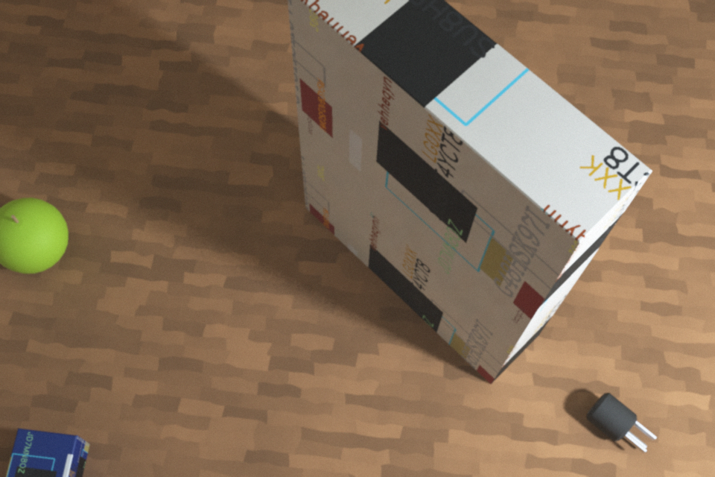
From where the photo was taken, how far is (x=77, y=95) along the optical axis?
82.1cm

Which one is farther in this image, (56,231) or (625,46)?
(625,46)

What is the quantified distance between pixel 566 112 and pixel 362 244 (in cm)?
27.8

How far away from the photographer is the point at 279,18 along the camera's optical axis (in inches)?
33.68

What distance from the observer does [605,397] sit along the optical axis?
2.287 ft

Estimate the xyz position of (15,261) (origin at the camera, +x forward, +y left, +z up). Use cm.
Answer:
(71.7, 26.4, -1.8)

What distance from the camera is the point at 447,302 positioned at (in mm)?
672

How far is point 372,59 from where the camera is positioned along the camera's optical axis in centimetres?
49.4

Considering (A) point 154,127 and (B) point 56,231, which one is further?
(A) point 154,127

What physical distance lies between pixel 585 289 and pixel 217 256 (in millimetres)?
303

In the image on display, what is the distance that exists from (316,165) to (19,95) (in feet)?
1.016

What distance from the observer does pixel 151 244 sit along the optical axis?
769 mm

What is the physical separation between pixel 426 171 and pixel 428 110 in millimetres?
61

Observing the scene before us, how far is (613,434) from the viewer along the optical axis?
69.5 cm

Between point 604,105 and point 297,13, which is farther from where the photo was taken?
point 604,105

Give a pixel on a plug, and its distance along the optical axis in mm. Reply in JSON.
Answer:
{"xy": [617, 420], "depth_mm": 690}

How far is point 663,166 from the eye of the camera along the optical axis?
80.3 centimetres

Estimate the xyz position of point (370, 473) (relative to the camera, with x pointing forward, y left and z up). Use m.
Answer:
(0.701, -0.010, -0.177)
